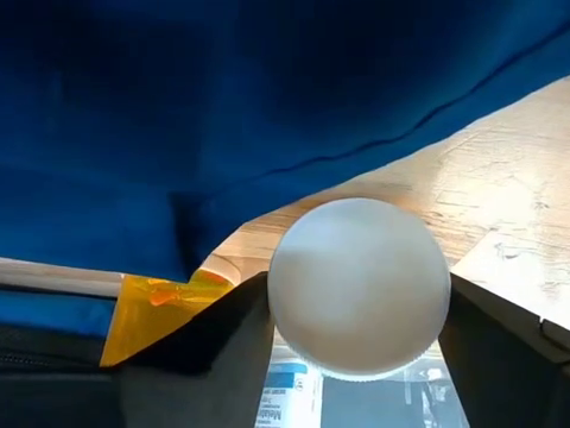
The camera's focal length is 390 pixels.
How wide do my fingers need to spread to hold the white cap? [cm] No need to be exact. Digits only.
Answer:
4
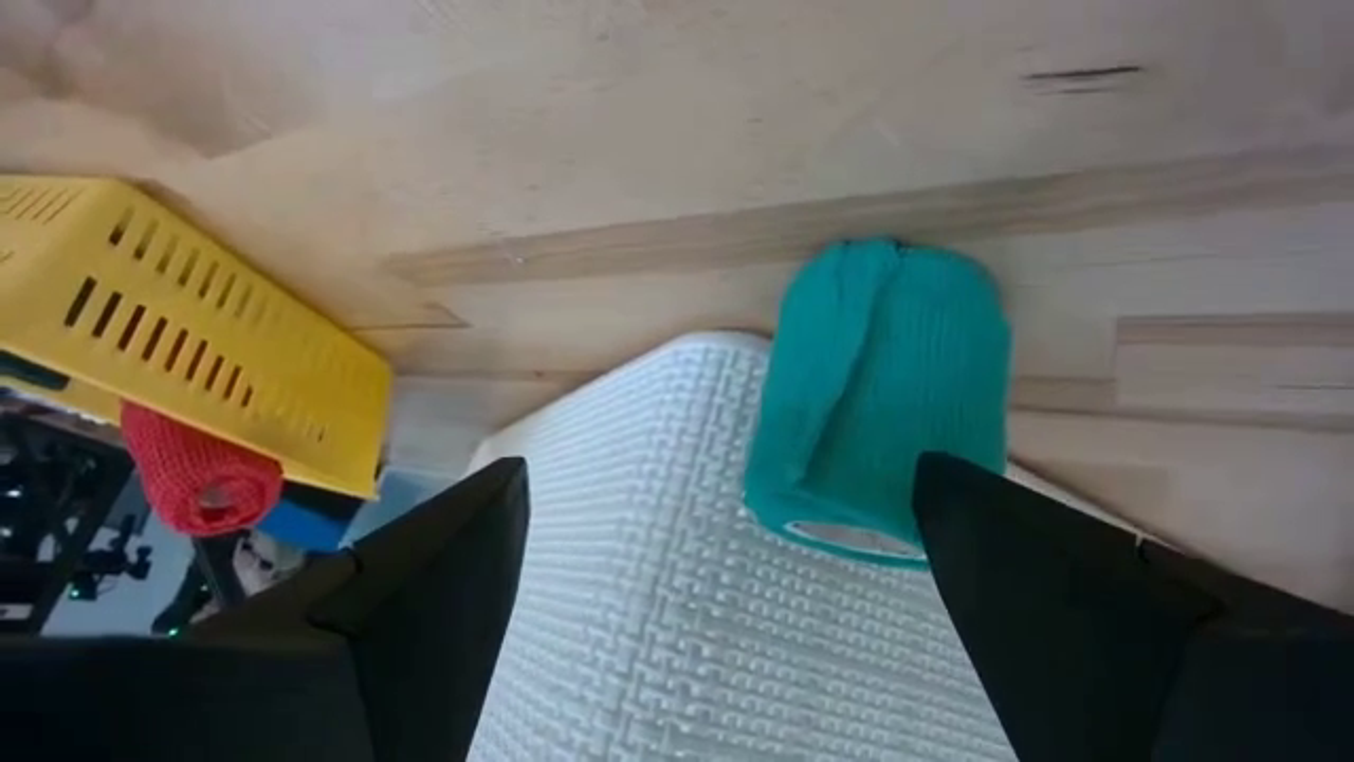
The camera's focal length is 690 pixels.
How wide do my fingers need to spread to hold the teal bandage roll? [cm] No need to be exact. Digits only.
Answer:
5
